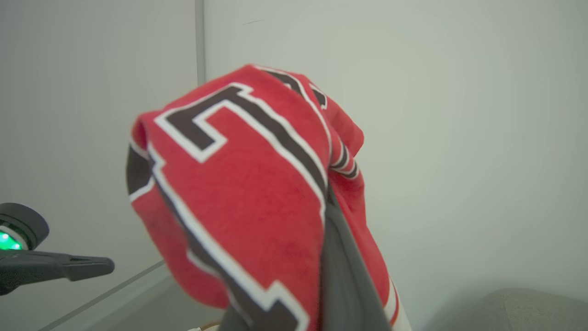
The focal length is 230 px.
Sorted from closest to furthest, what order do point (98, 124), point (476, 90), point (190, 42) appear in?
1. point (476, 90)
2. point (98, 124)
3. point (190, 42)

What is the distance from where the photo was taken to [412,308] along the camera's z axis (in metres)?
0.564

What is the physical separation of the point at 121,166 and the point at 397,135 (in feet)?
2.291

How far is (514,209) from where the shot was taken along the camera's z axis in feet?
1.359

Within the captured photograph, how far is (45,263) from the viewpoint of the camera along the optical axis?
118 millimetres

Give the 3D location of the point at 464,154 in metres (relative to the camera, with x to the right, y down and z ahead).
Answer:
(0.333, -0.016, 0.436)

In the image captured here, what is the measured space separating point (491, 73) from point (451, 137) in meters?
0.126

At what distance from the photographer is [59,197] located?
48.7 cm

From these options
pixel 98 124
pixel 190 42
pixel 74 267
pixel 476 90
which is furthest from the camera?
pixel 190 42

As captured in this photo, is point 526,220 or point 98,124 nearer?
point 526,220

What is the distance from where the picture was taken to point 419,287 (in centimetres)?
54.3

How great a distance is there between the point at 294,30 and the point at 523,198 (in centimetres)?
59.7

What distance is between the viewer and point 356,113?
0.525 m

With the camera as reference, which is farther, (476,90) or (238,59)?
(238,59)

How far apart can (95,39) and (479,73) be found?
79.6cm

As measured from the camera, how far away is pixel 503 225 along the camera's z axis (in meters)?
0.429

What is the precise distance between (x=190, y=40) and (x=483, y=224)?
0.899 meters

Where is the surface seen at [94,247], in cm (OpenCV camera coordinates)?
(-51.9, 22.0, 56.5)

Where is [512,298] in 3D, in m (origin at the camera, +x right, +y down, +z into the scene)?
(0.399, 0.248, 0.391)

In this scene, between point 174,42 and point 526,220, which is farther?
point 174,42

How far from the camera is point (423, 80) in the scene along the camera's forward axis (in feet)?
1.461

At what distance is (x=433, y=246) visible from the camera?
50.4cm

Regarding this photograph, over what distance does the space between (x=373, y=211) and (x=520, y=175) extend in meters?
0.287
